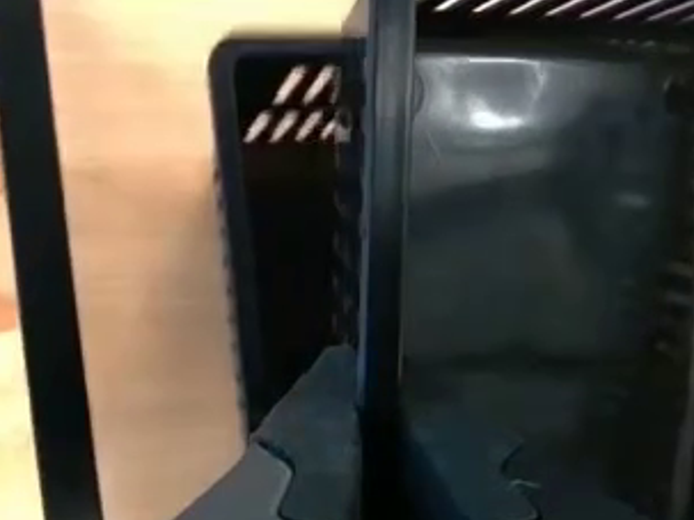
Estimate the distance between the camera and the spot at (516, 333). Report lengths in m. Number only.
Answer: 0.181
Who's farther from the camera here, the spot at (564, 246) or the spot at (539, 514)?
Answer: spot at (564, 246)
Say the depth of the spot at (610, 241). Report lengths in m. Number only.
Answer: 0.181
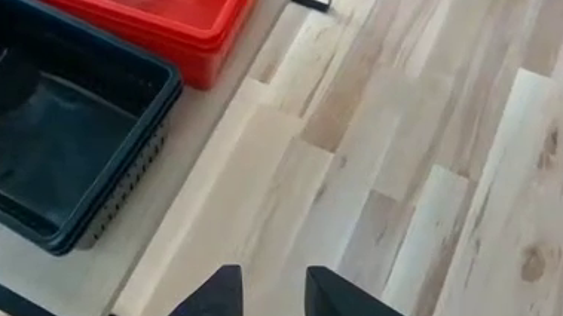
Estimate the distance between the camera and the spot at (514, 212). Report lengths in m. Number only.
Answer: 0.459
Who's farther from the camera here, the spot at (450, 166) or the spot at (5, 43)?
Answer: spot at (450, 166)
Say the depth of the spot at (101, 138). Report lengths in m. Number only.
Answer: 0.286
